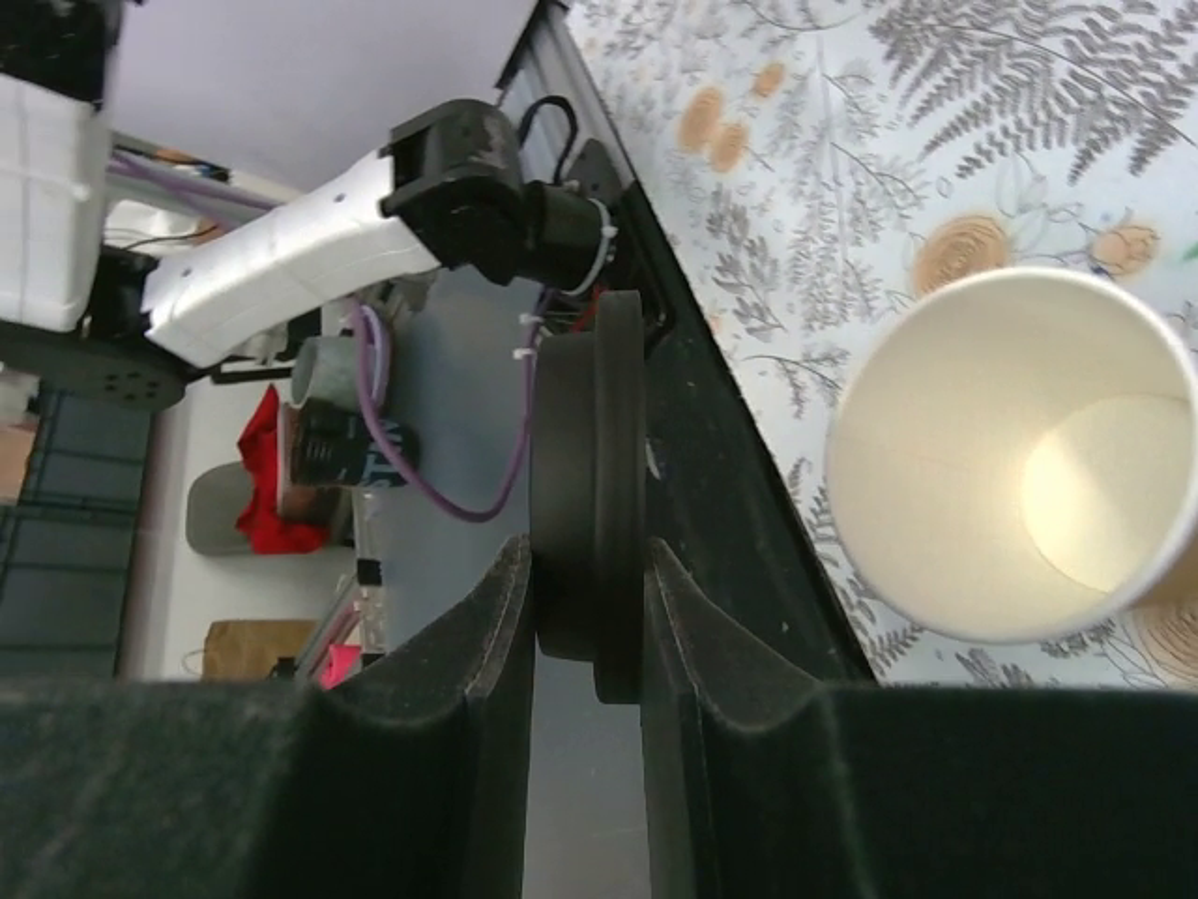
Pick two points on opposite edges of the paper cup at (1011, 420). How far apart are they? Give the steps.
True size: about 8.5 cm
Endpoints: (1011, 270), (1011, 641)
Size in pixels = 641 - 270 = 371 px
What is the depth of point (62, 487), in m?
2.146
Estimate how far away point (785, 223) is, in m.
0.366
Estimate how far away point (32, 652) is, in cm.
189.3
